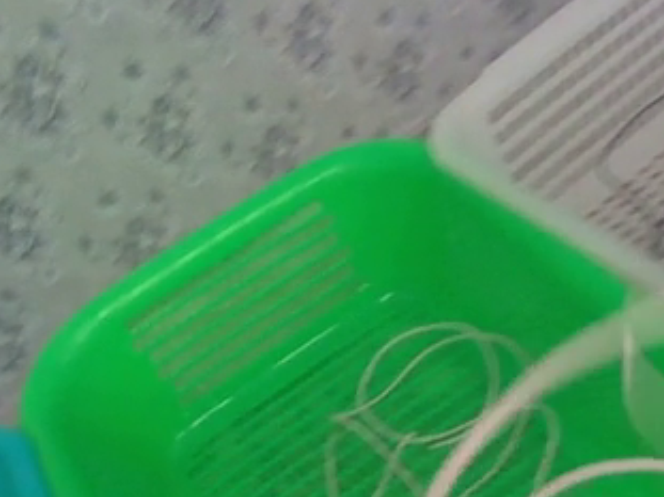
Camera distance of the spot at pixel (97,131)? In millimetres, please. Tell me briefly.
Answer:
Looking through the camera, the spot at pixel (97,131) is about 543 millimetres away.
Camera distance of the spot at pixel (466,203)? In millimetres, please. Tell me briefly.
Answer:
Looking through the camera, the spot at pixel (466,203) is about 437 millimetres away.
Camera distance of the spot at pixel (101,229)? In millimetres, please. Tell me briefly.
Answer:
Looking through the camera, the spot at pixel (101,229) is about 576 millimetres away.
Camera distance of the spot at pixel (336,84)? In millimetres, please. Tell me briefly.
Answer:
Looking through the camera, the spot at pixel (336,84) is about 619 millimetres away.
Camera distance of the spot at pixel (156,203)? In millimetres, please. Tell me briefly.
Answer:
Looking through the camera, the spot at pixel (156,203) is about 588 millimetres away.
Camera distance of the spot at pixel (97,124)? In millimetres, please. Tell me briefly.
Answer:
Looking through the camera, the spot at pixel (97,124) is about 541 millimetres away.
